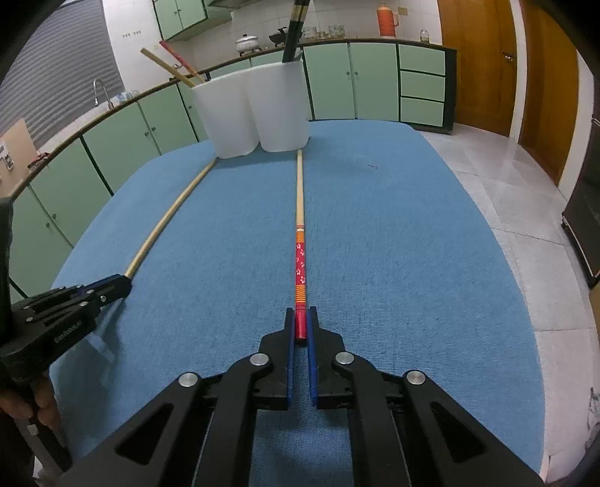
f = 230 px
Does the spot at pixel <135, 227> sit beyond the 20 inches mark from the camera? No
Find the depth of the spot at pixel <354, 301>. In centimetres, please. ~13.1 centimetres
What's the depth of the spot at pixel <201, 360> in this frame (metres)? ~0.119 metres
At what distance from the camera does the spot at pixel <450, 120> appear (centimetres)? ~133.2 centimetres
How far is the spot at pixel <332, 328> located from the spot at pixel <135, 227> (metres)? ~0.266 metres
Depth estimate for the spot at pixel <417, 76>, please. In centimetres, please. ~116.9 centimetres
